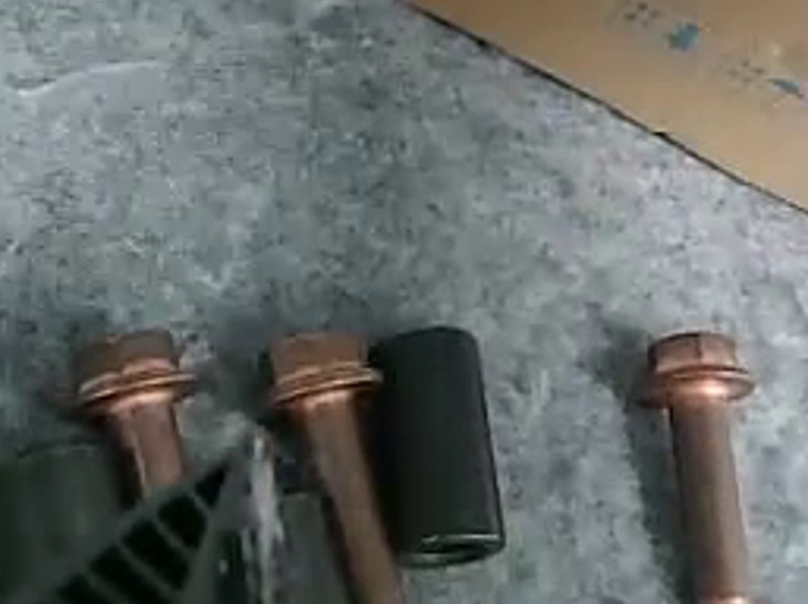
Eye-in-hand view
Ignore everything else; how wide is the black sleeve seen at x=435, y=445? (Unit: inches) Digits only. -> 0.7
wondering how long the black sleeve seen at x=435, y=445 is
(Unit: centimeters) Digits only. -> 3.6
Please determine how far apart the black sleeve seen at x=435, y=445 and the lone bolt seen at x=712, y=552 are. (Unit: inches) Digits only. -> 2.1
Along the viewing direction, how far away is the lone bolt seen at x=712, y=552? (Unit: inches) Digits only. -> 8.9
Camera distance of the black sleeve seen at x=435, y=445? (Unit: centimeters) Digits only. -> 20.7
